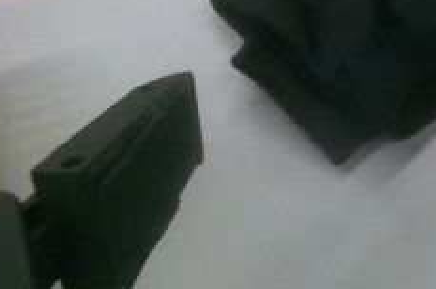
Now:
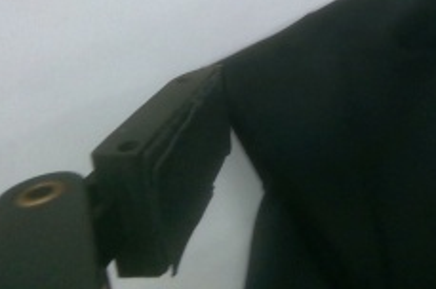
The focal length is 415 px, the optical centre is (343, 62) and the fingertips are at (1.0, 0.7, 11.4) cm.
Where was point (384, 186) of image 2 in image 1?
[312, 13]
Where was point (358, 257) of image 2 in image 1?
[297, 41]
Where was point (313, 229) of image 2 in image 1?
[271, 35]
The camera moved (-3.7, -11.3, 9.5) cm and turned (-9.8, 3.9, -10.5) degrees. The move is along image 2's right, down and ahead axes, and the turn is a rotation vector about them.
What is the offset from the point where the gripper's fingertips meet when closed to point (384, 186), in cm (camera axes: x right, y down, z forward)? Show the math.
Match in image 1: (312, 13)
Lens distortion: small
Corrected for the turn = (312, 13) rotated by (9.8, -3.9, 10.5) degrees = (298, -69)
Disparity in y = -69 - 186 = -255 px
Pixels from centre = -69 - 62 = -131 px
Depth = (focal length × move down - pixels from centre × move ahead) / disparity = (415 × (-11.3) - (-131) × 9.5) / (-255) = (-4689.5 - (-1244.5)) / (-255) = -3445 / (-255) = 13.5 cm
Right of the camera = (x - centre x) × depth / focal length = (384 - 343) × 13.5 / 415 = 1.3 cm
Down from the camera = (y - centre y) × depth / focal length = (186 - 62) × 13.5 / 415 = 4.0 cm
Offset = (right, down, depth) - fingertips = (1.3, 4.0, 13.5) - (1.0, 0.7, 11.4) = (0.3, 3.3, 2.1) cm
Would the fingertips close on that exact spot? no
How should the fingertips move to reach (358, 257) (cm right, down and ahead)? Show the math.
Match in image 1: (297, 41)
Lens distortion: small
Corrected for the turn = (297, 41) rotated by (9.8, -3.9, 10.5) degrees = (278, -43)
Disparity in y = -43 - 257 = -300 px
Pixels from centre = -43 - 62 = -105 px
Depth = (focal length × move down - pixels from centre × move ahead) / disparity = (415 × (-11.3) - (-105) × 9.5) / (-300) = (-4689.5 - (-997.5)) / (-300) = -3692 / (-300) = 12.3 cm
Right of the camera = (x - centre x) × depth / focal length = (358 - 343) × 12.3 / 415 = 0.4 cm
Down from the camera = (y - centre y) × depth / focal length = (257 - 62) × 12.3 / 415 = 5.8 cm
Offset = (right, down, depth) - fingertips = (0.4, 5.8, 12.3) - (1.0, 0.7, 11.4) = (-0.6, 5.1, 0.9) cm
Would the fingertips close on that exact spot? no
